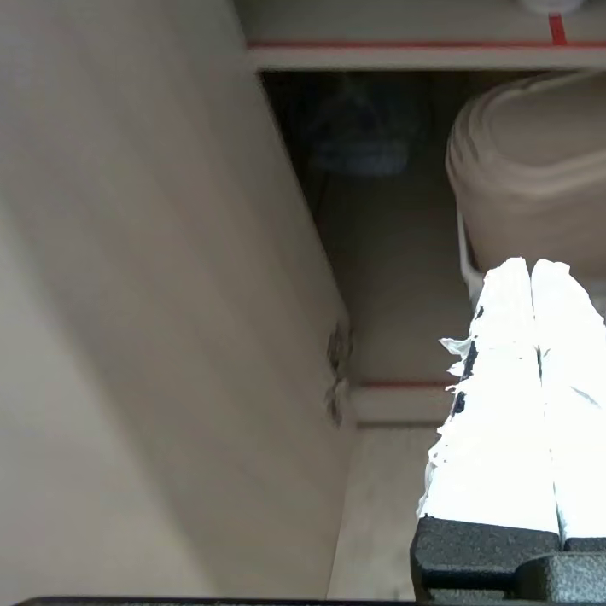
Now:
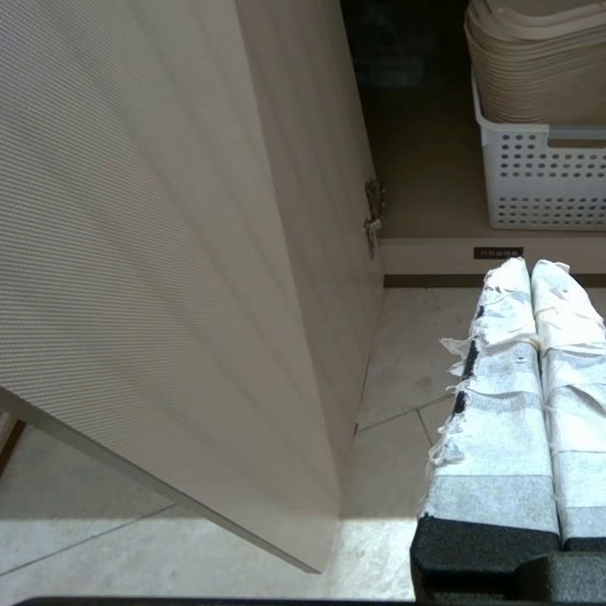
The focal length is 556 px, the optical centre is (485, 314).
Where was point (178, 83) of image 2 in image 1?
out of view
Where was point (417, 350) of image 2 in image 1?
[397, 512]
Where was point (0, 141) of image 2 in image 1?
out of view
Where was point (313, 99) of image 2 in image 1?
[235, 319]
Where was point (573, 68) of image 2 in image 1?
[581, 216]
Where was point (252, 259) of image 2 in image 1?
out of view
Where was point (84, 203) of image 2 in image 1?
out of view
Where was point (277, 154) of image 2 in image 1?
[163, 459]
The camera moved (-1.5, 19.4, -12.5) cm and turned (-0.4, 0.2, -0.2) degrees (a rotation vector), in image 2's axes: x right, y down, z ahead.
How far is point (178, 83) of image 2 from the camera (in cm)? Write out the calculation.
Same point in image 1: out of view, so can't triangulate
Depth ≈ 28.0 cm
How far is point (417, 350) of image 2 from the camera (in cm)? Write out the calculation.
Same point in image 1: (397, 512)
Lens distortion: small
With the camera's turn undone = (397, 512) rotated by (0.4, -0.2, 0.2) degrees = (395, 507)
Parallax in y = 507 - 350 = 157 px
Pixels from centre = 507 - 314 = 193 px
Depth = (focal length * move down - pixels from centre * move ahead) / parallax = (556 * 19.4 - 193 * (-12.5)) / 157 = (10786.4 - (-2412.5)) / 157 = 13198.9 / 157 = 84.1 cm
